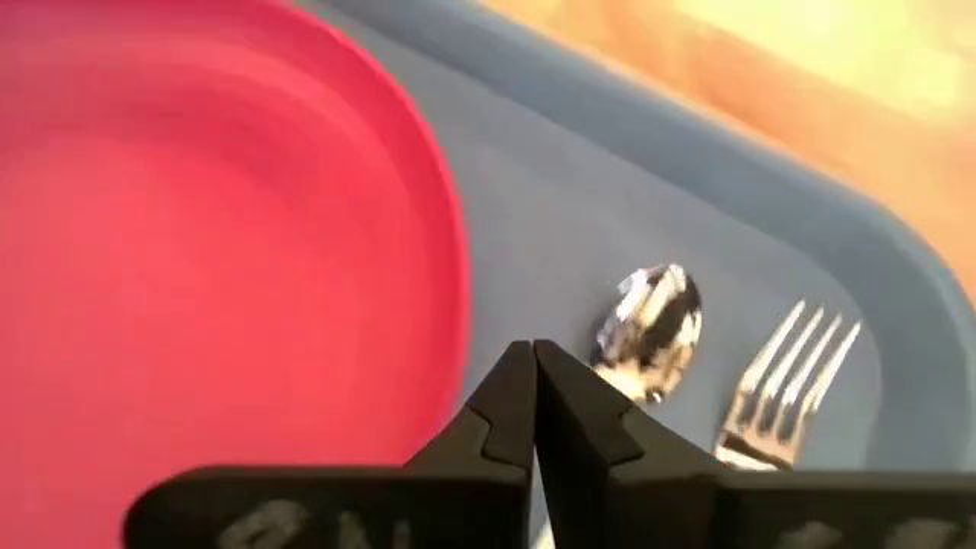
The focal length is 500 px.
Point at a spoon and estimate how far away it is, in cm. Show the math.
Position in the image: (648, 324)
Opposite edges: (611, 313), (692, 348)
Span in pixels = sqrt((692 - 611)**2 + (348 - 313)**2) = 88 px
Real span ~ 2.9 cm
Depth = focal length * real span / span in pixels = 500 * 2.9 / 88 = 16.5 cm
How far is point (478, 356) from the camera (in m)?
0.176
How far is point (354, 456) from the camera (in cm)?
15.5
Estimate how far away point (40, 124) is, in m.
0.188
